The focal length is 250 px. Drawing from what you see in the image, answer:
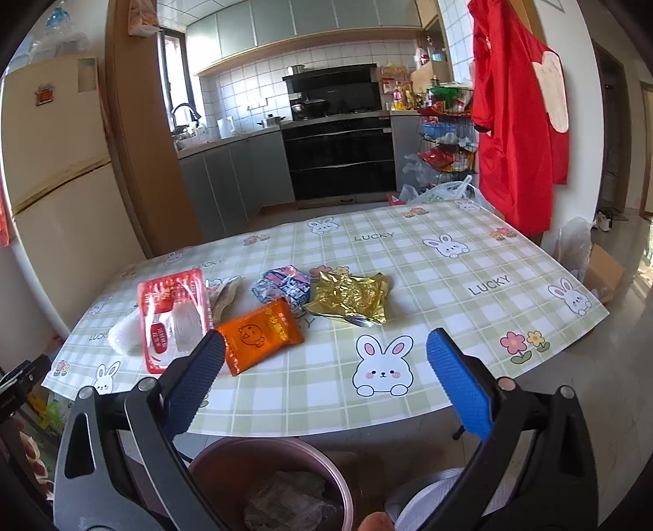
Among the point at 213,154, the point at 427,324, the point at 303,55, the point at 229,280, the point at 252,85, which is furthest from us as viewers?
the point at 252,85

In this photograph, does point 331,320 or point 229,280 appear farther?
point 229,280

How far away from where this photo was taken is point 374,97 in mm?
2015

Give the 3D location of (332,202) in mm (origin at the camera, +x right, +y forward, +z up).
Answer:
(50, 2207, 527)

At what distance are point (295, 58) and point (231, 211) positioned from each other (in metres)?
1.773

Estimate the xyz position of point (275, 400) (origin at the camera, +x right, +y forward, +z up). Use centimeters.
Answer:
(-6.0, 25.9, -16.2)

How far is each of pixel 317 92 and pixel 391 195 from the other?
135.6 centimetres

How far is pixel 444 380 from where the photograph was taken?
8.9cm

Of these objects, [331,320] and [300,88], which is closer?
[331,320]

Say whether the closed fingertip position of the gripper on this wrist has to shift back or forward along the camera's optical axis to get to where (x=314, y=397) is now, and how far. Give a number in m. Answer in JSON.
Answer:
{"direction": "forward", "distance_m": 0.129}

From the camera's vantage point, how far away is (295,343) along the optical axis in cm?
33.3

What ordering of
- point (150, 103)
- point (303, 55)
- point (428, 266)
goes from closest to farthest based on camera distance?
point (428, 266)
point (150, 103)
point (303, 55)

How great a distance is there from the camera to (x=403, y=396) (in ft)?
0.786

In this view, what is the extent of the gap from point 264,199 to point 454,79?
1919 millimetres

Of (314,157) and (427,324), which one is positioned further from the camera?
(314,157)

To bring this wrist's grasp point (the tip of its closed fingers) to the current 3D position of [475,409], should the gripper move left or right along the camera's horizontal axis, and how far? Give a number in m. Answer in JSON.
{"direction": "right", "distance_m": 0.049}

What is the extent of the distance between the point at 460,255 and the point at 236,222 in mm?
1645

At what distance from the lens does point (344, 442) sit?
1.954ft

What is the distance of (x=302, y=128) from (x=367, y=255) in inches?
69.78

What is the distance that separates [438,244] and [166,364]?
0.547 metres

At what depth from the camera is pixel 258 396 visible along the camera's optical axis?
0.265m

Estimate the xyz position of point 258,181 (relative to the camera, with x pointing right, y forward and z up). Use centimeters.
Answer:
(-62.1, 215.0, 73.0)

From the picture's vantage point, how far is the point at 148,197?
810 millimetres

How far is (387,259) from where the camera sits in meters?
0.480

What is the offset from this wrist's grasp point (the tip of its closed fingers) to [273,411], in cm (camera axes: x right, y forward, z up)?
(-6.3, 11.6, -13.4)

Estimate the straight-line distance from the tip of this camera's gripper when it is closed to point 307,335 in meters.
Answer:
0.226

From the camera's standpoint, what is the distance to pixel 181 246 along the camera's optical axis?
1023 millimetres
